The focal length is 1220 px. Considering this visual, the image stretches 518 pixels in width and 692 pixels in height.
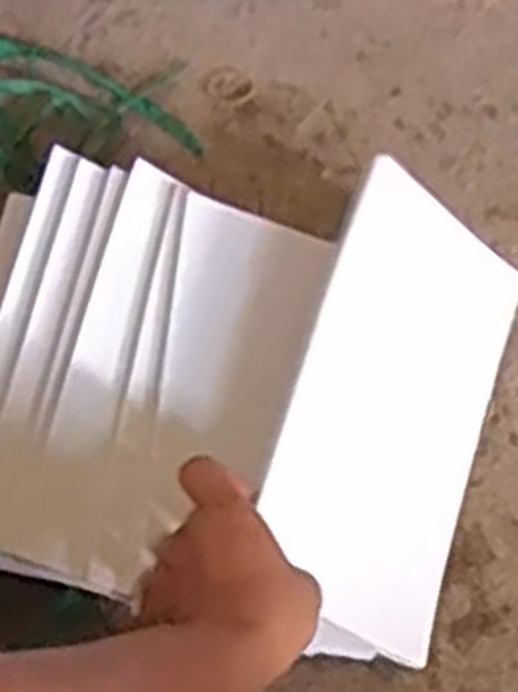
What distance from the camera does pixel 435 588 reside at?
2.479 ft

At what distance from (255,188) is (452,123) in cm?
17.1

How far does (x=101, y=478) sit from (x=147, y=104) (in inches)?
14.44

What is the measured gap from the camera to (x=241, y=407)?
0.779m

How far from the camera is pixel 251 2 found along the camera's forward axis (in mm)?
1044

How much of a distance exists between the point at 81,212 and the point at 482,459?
317mm

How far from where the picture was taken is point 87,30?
103.8cm

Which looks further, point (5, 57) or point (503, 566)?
point (5, 57)

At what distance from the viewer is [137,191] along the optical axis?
32.62 inches

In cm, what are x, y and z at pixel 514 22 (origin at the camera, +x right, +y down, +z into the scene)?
(21.9, -27.7, 102.4)

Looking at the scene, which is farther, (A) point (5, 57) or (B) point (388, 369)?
(A) point (5, 57)

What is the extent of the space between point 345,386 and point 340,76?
35.3 cm

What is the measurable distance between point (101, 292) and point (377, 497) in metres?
0.220

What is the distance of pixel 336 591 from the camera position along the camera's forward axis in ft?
2.366

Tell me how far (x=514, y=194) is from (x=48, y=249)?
0.367 meters

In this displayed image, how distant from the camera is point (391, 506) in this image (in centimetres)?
75.7

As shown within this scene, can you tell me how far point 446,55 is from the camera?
3.314 ft

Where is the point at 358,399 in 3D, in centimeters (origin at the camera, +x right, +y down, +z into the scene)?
(6.2, 3.3, 75.7)

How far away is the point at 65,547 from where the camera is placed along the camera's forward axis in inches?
28.77

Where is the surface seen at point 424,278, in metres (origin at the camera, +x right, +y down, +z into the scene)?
(0.110, -0.045, 0.802)
